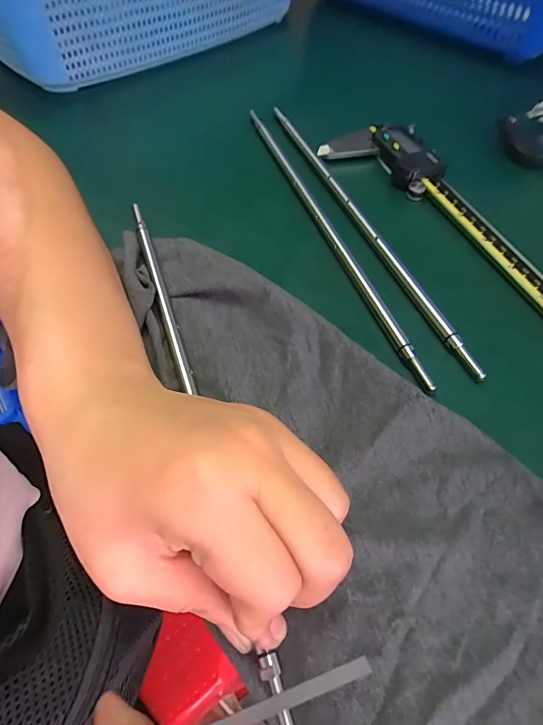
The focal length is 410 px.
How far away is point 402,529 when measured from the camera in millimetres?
157

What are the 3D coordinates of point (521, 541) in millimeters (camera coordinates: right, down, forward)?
(99, 71, 154)

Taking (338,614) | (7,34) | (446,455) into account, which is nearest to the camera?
(338,614)

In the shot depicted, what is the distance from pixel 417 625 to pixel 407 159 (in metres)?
0.281

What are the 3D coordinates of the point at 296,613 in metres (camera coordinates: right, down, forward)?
(0.009, 0.092, 0.144)

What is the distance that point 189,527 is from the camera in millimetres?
108

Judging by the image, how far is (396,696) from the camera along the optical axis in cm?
12.8

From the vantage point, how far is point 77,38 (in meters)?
0.342

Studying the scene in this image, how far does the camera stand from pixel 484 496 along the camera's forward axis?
6.55 inches

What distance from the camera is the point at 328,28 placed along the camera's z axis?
0.480 metres

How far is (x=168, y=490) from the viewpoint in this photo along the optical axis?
0.111 m

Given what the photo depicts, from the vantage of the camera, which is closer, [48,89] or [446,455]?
[446,455]

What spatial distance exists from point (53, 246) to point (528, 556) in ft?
0.789

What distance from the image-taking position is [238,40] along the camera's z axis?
0.431m

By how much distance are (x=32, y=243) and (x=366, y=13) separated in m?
0.449

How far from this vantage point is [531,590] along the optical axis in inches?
5.72

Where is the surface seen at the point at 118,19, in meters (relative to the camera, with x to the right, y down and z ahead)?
(-0.122, -0.273, 0.347)

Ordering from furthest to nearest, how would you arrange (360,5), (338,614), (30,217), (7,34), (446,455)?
1. (360,5)
2. (7,34)
3. (30,217)
4. (446,455)
5. (338,614)

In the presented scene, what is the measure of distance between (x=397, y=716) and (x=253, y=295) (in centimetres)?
18.6

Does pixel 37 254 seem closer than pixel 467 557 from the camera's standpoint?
No

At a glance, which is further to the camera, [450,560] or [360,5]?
[360,5]

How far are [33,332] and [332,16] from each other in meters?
0.502

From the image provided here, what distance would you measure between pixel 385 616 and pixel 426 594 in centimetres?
1.8
